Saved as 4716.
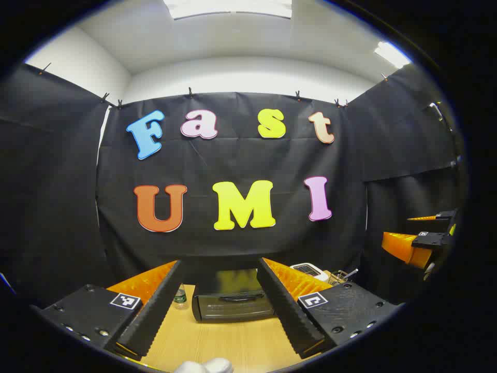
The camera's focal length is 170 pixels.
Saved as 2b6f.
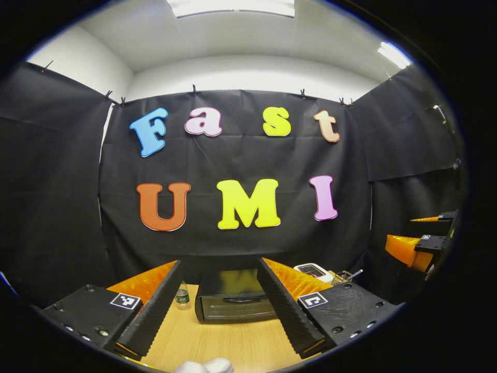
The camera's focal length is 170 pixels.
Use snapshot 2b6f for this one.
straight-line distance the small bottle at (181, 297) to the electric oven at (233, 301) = 0.222 m
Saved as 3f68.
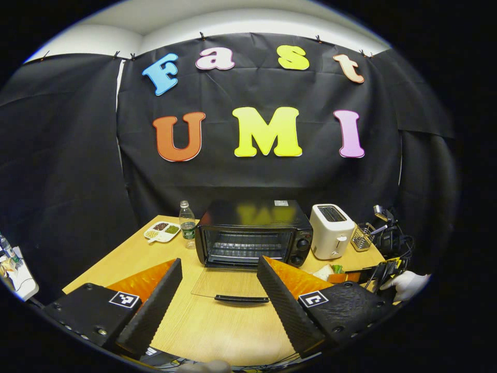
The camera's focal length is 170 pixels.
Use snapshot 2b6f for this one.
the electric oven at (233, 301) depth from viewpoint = 0.351 m
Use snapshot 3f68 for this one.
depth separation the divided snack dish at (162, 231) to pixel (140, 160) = 0.150 m
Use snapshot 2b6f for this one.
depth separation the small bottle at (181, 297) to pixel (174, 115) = 0.439 m
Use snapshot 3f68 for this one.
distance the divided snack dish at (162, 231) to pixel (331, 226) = 0.659 m
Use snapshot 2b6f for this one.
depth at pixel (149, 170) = 0.786 m
